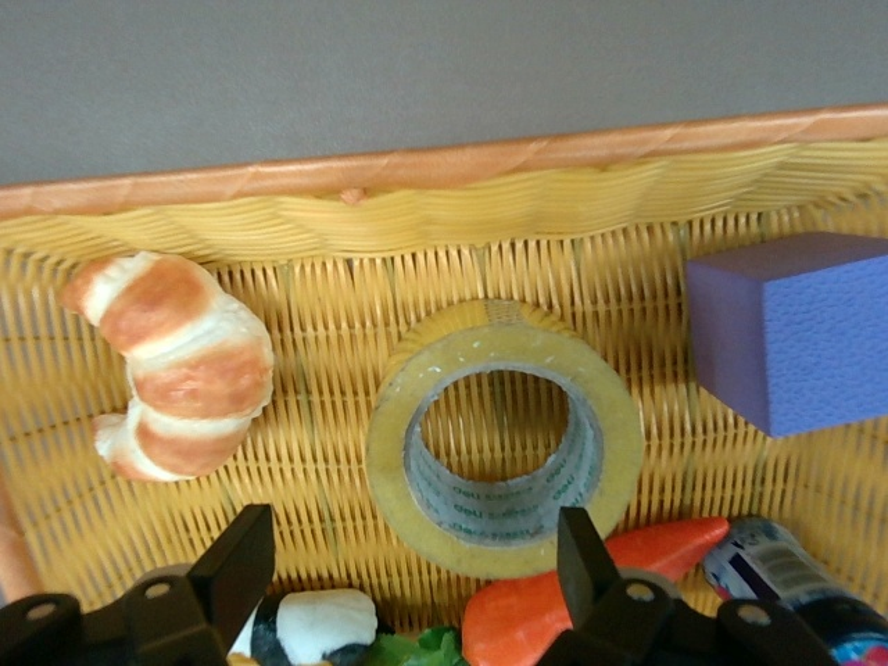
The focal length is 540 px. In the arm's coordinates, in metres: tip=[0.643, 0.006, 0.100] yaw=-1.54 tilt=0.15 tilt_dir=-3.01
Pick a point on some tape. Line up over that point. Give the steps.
Tape: pixel (390, 453)
Going straight down, the gripper lands at: (422, 440)
Offset right in the picture ≈ -0.012 m
Offset up in the picture ≈ 0.006 m (as if seen from straight overhead; perspective puts the point's pixel below the landing spot)
Picture right, in the arm's axes = (cos(yaw), sin(yaw)) = (cos(-1.54), sin(-1.54)) = (0.031, -1.000)
Picture up, in the arm's axes = (-sin(yaw), cos(yaw)) = (1.000, 0.031)
Move = offset right × picture right + offset up × picture up = -0.012 × (0.031, -1.000) + 0.006 × (1.000, 0.031) = (0.006, 0.012) m
Target = tip + move = (0.643, 0.006) + (0.006, 0.012) = (0.649, 0.018) m
Length of the move = √(0.006² + 0.012²) = 0.013 m
Lined up to begin with (within 0.02 m)? 0.013 < 0.02, so yes
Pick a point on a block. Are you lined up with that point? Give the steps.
Block: pixel (797, 340)
Going straight down, the gripper lands at: (422, 440)
Offset right in the picture ≈ 0.134 m
Offset up in the picture ≈ 0.052 m
Picture right, in the arm's axes = (cos(yaw), sin(yaw)) = (cos(-1.54), sin(-1.54)) = (0.031, -1.000)
Picture up, in the arm's axes = (-sin(yaw), cos(yaw)) = (1.000, 0.031)
Move = offset right × picture right + offset up × picture up = 0.134 × (0.031, -1.000) + 0.052 × (1.000, 0.031) = (0.056, -0.132) m
Target = tip + move = (0.643, 0.006) + (0.056, -0.132) = (0.699, -0.126) m
Length of the move = √(0.056² + (-0.132)²) = 0.143 m
Lined up (within 0.02 m)? 0.143 ≥ 0.02, so no
